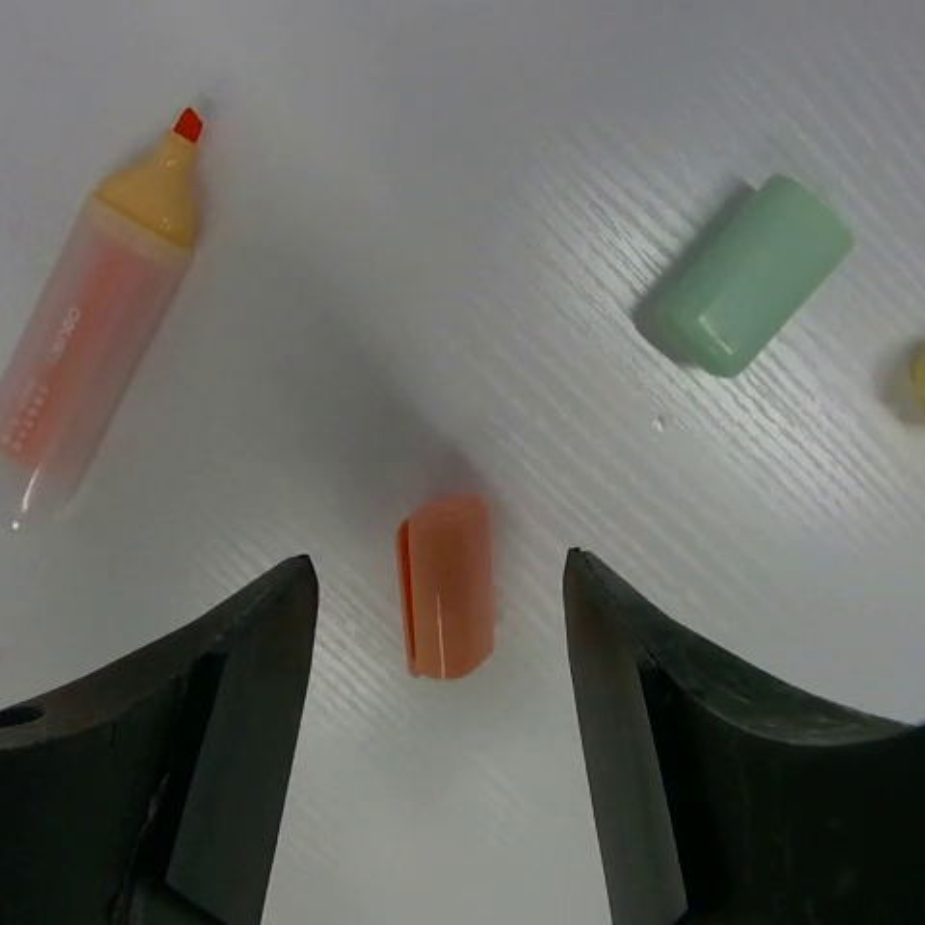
width of the small orange plastic cap @ (442, 582)?
=> approx. 22mm
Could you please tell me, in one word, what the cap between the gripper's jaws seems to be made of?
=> Plastic
What's the end-to-end length of the small orange plastic cap @ (442, 582)?
=> approx. 42mm
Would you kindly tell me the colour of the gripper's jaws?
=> The gripper's jaws are black.
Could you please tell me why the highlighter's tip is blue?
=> Actually, its tip is red-orange.
